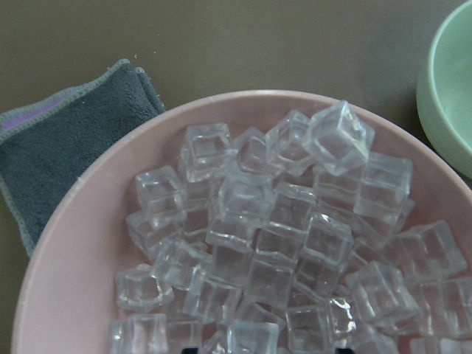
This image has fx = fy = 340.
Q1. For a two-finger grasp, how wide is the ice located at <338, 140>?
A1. 3.3 cm

